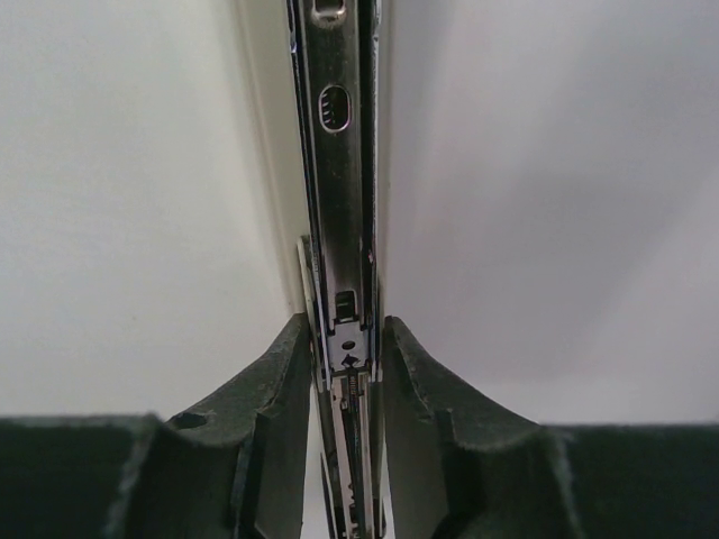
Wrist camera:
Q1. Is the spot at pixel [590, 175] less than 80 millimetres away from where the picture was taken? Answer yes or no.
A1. no

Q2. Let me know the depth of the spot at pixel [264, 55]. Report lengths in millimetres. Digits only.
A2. 111

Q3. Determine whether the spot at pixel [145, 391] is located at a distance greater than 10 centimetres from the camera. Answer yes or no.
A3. yes

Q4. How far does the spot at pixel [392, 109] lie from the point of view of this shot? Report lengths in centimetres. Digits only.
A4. 12.7

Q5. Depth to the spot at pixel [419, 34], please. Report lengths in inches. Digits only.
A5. 4.6

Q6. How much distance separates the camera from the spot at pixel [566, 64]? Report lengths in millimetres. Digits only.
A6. 131

